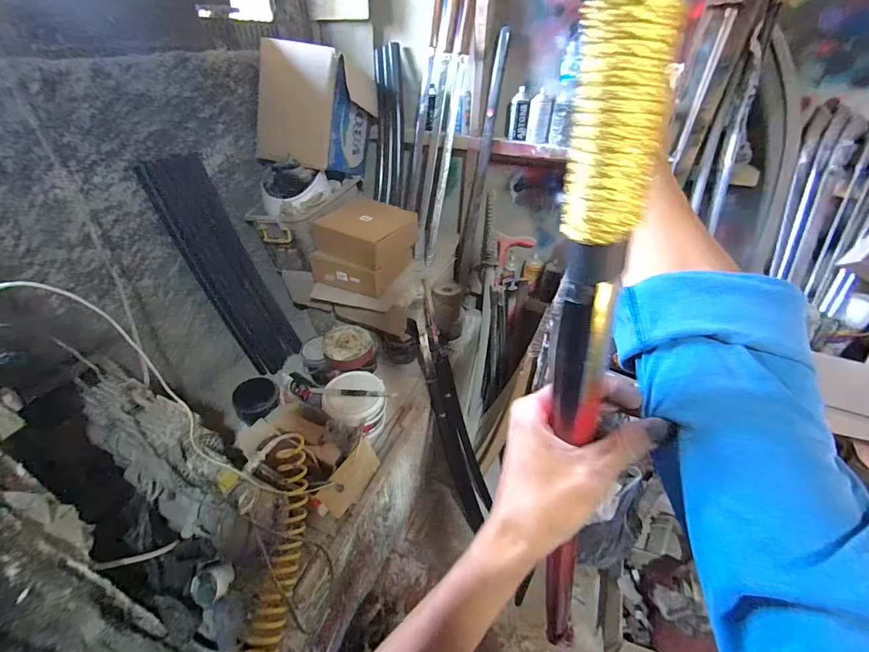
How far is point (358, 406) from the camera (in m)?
1.117
